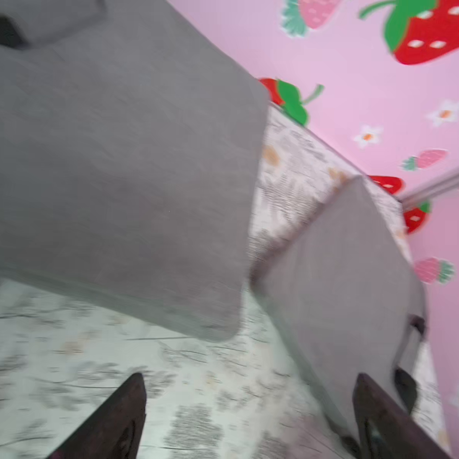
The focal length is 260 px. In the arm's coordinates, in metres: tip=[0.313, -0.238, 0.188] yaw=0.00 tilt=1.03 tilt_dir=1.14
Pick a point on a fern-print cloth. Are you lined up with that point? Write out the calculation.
Fern-print cloth: pixel (12, 357)
Where the gripper would land if lowered straight down: (138, 370)
Error right in the picture ≈ -0.090 m
Error up in the picture ≈ 0.010 m
Picture right, in the arm's axes = (cos(yaw), sin(yaw)) = (cos(0.00), sin(0.00)) = (1.000, 0.000)
Picture up, in the arm's axes = (-sin(yaw), cos(yaw)) = (0.000, 1.000)
Move = error right * picture right + error up * picture up = -0.090 * (1.000, 0.000) + 0.010 * (0.000, 1.000) = (-0.090, 0.010) m
Target = tip + move = (0.313, -0.238) + (-0.090, 0.010) = (0.223, -0.228) m
Distance to move = sqrt((-0.090)^2 + 0.010^2) = 0.091 m
Lined up (within 0.02 m)? 0.091 >= 0.02, so no
